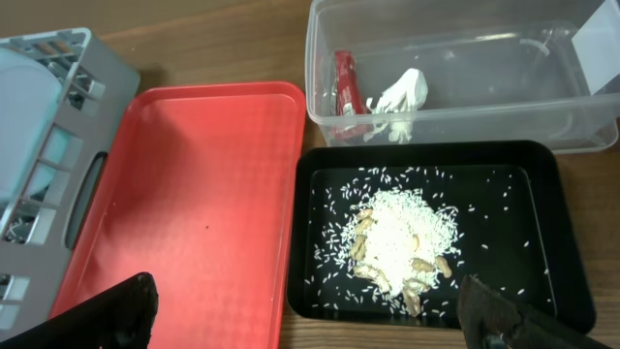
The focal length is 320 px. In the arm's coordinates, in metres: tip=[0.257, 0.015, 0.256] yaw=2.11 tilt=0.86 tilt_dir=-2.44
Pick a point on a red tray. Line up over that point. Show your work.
Red tray: pixel (188, 222)
Where the gripper would land: (352, 306)
Error right in the picture ≈ -0.210 m
Error up in the picture ≈ 0.101 m
Picture right, in the arm's axes = (cos(yaw), sin(yaw)) = (cos(2.11), sin(2.11)) = (-0.513, 0.858)
Picture up, in the arm's axes = (-sin(yaw), cos(yaw)) = (-0.858, -0.513)
Move = error right × picture right + error up × picture up = -0.210 × (-0.513, 0.858) + 0.101 × (-0.858, -0.513) = (0.021, -0.232) m
New position = tip + move = (0.257, 0.015) + (0.021, -0.232) = (0.278, -0.217) m
Length of the move = √(0.021² + (-0.232)²) = 0.233 m
Lined up to begin with (within 0.02 m)? 0.233 ≥ 0.02, so no
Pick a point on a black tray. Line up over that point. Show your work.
Black tray: pixel (482, 168)
Where the gripper would land: (352, 306)
Error right in the picture ≈ 0.157 m
Error up in the picture ≈ 0.148 m
Picture right, in the arm's axes = (cos(yaw), sin(yaw)) = (cos(2.11), sin(2.11)) = (-0.513, 0.858)
Picture up, in the arm's axes = (-sin(yaw), cos(yaw)) = (-0.858, -0.513)
Move = error right × picture right + error up × picture up = 0.157 × (-0.513, 0.858) + 0.148 × (-0.858, -0.513) = (-0.208, 0.059) m
New position = tip + move = (0.257, 0.015) + (-0.208, 0.059) = (0.049, 0.074) m
Length of the move = √((-0.208)² + 0.059²) = 0.216 m
Lined up to begin with (within 0.02 m)? 0.216 ≥ 0.02, so no
